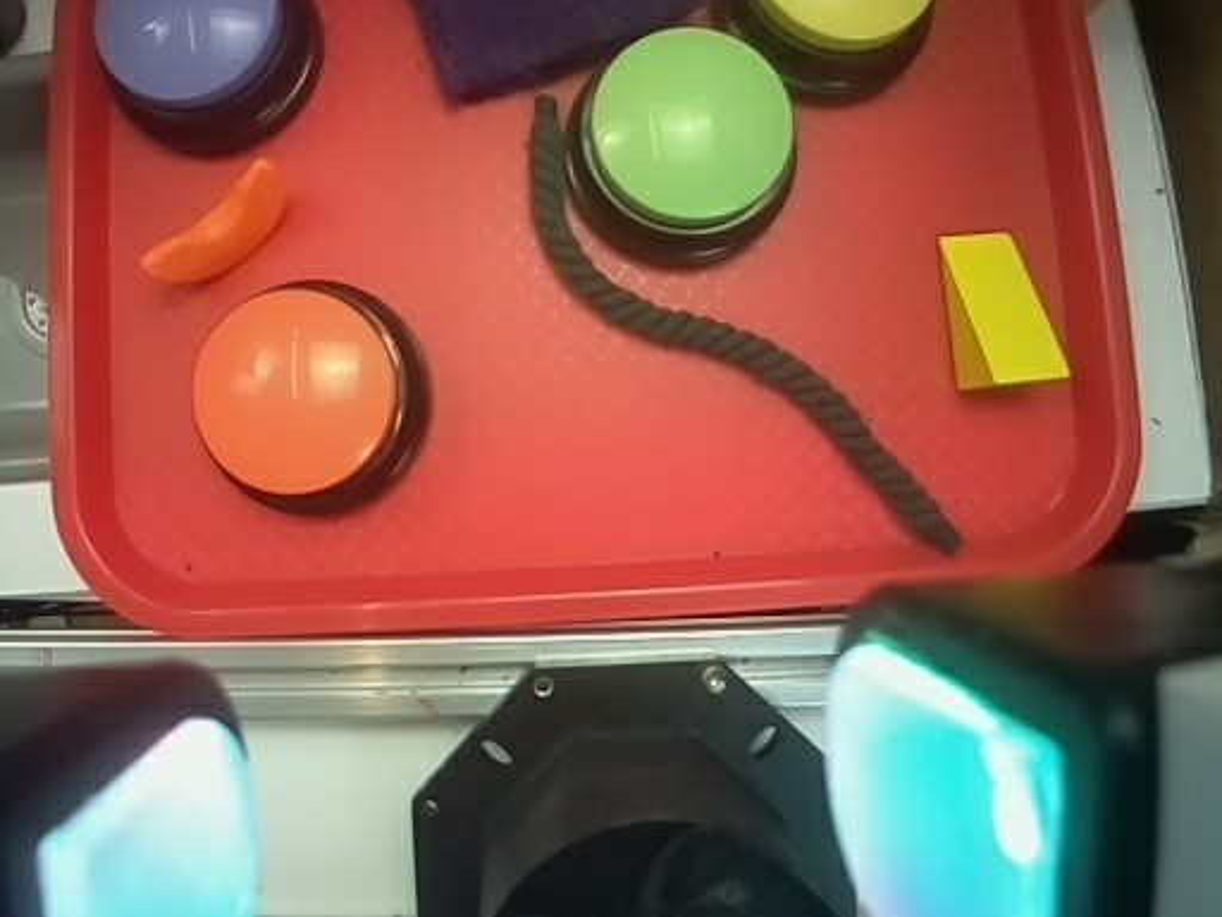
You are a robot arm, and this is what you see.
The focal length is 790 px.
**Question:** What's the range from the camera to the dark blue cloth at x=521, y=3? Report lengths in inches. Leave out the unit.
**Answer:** 12.0

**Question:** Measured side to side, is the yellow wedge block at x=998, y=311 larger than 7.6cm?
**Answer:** No.

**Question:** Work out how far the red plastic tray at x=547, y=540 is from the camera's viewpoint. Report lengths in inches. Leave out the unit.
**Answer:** 12.1

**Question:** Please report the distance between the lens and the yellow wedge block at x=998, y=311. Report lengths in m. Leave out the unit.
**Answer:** 0.295

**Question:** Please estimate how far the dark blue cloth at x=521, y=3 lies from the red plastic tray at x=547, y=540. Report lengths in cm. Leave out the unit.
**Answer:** 21.1

